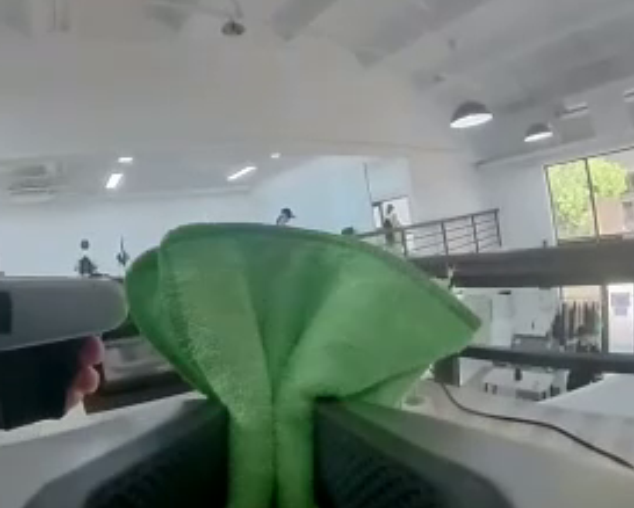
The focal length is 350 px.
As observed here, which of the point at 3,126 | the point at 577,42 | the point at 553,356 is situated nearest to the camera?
the point at 553,356

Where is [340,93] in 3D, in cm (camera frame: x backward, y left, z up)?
(-413.2, -32.1, 198.9)

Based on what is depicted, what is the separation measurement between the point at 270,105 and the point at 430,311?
12.807 feet

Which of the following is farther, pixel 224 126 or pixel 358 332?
pixel 224 126

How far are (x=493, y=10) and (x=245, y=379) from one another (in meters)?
4.827

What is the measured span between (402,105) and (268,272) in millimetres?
5253

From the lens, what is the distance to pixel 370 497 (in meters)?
0.079

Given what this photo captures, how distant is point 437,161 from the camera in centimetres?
564.4

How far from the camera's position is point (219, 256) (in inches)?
4.12

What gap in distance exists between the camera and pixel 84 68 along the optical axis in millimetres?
2544

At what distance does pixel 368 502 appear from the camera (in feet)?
0.259

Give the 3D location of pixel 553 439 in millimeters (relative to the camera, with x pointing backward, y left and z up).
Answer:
(-476, -374, -290)

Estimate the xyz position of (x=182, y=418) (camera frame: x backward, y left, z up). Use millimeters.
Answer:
(-87, 35, -45)

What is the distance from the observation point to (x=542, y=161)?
18.561ft

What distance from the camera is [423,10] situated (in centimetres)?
350.6

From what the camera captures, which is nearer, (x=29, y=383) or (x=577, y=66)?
(x=29, y=383)

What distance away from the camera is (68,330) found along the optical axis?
13.1 cm

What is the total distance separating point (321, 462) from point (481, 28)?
16.673 feet

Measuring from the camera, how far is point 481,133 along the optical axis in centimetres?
607.2

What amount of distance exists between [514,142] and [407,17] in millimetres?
3338

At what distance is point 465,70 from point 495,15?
4.024 feet

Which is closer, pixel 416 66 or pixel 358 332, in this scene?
pixel 358 332

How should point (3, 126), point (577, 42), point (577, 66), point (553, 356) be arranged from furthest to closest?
point (577, 66)
point (577, 42)
point (3, 126)
point (553, 356)
